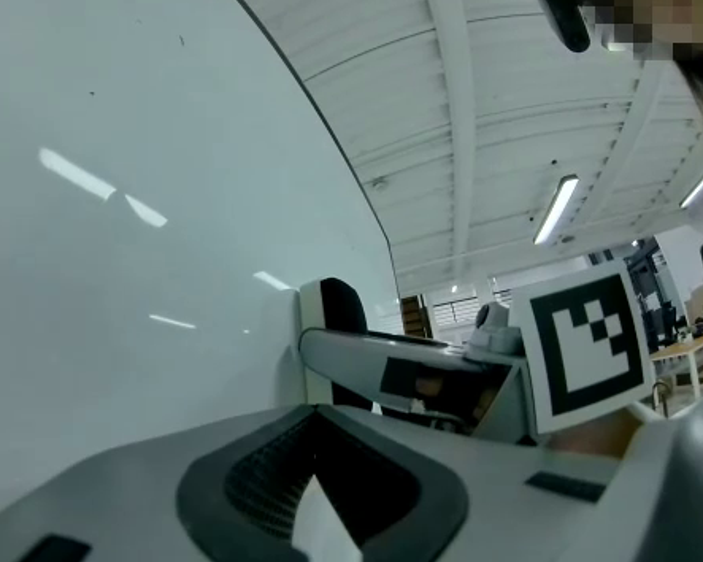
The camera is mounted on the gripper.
What's the z-distance of the spot at (268, 215) from the camera, in cm?
around 18.3 centimetres
Determine the additional camera distance of the spot at (475, 419) over the spot at (222, 445). Measure in cm.
around 4.7 centimetres
I want the depth gap: how far behind the spot at (308, 308) is the spot at (476, 202), in cm?
around 234.0 centimetres
Estimate how far from the lens the spot at (121, 415) is. Measure in cm.
around 5.6 centimetres
how far away is the spot at (454, 89) from the camera in this shot
Measure in cm.
around 140.4 centimetres
Can you measure the spot at (222, 445) to the spot at (268, 215), in cm?
around 16.5 centimetres
